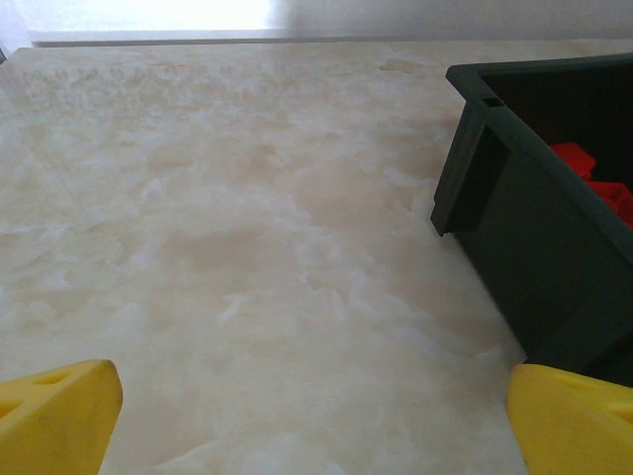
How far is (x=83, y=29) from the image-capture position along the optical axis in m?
0.39

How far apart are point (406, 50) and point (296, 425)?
35.7cm

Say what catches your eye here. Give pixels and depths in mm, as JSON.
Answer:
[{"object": "black bin", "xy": [524, 228], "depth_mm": 155}]

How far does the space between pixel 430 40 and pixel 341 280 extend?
1.115 feet

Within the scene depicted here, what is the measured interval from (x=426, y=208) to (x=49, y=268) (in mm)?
209

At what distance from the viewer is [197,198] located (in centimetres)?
23.6

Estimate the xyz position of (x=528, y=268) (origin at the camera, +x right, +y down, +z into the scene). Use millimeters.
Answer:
(88, 11, 156)

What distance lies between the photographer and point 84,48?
376 millimetres

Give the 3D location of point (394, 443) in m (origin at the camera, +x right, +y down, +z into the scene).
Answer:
(0.032, 0.076, 0.146)

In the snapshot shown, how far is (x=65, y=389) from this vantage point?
75 mm

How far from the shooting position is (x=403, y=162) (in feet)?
0.85

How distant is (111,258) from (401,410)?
0.16m

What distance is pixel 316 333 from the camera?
0.18m

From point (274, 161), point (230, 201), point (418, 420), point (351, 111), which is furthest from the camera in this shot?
point (351, 111)

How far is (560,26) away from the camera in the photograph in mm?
407

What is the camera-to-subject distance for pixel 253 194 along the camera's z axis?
238mm

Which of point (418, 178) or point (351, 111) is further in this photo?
point (351, 111)

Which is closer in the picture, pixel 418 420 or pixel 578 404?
pixel 578 404
